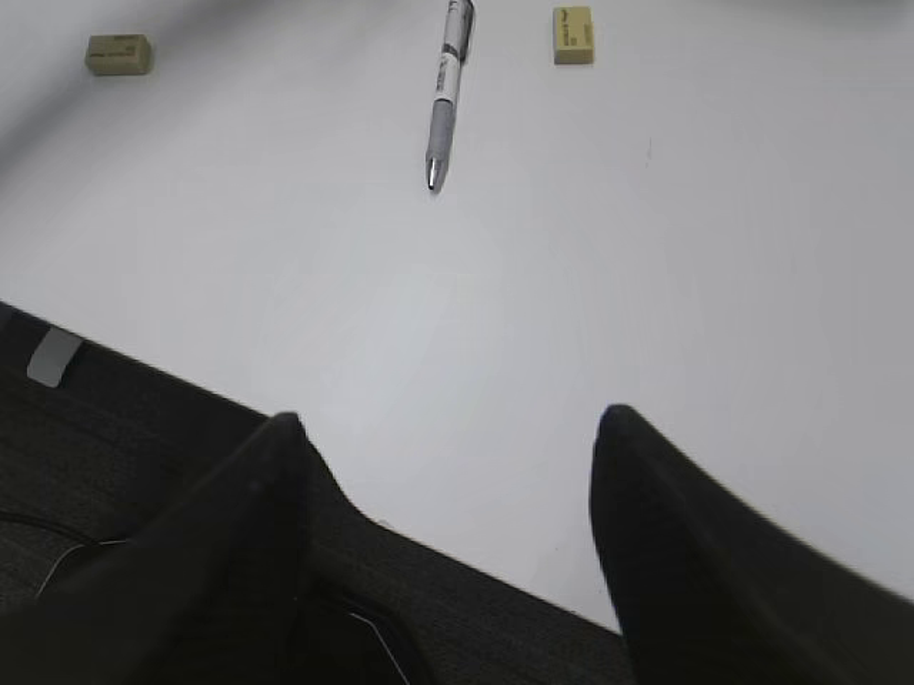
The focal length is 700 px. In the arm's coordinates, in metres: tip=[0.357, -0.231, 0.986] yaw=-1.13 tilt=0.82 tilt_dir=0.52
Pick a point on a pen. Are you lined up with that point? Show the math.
Pen: pixel (446, 110)
Where the gripper would land, going straight down: (485, 548)
Offset right in the image ≈ -0.016 m
Offset up in the image ≈ 0.232 m
Image right, in the arm's axes = (cos(yaw), sin(yaw)) = (cos(-1.13), sin(-1.13)) = (0.427, -0.904)
Image up, in the arm's axes = (-sin(yaw), cos(yaw)) = (0.904, 0.427)
Move = offset right * image right + offset up * image up = -0.016 * (0.427, -0.904) + 0.232 * (0.904, 0.427) = (0.203, 0.114) m
New position = tip + move = (0.357, -0.231) + (0.203, 0.114) = (0.560, -0.117) m
Length of the move = sqrt(0.203^2 + 0.114^2) = 0.233 m
Lined up (within 0.02 m)? 0.233 >= 0.02, so no
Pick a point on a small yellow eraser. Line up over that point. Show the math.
Small yellow eraser: pixel (573, 27)
Where the gripper would land, going straight down: (485, 548)
Offset right in the image ≈ 0.058 m
Offset up in the image ≈ 0.283 m
Image right, in the arm's axes = (cos(yaw), sin(yaw)) = (cos(-1.13), sin(-1.13)) = (0.427, -0.904)
Image up, in the arm's axes = (-sin(yaw), cos(yaw)) = (0.904, 0.427)
Move = offset right * image right + offset up * image up = 0.058 * (0.427, -0.904) + 0.283 * (0.904, 0.427) = (0.281, 0.068) m
New position = tip + move = (0.357, -0.231) + (0.281, 0.068) = (0.638, -0.163) m
Length of the move = sqrt(0.281^2 + 0.068^2) = 0.289 m
Already lined up (within 0.02 m)? 0.289 >= 0.02, so no
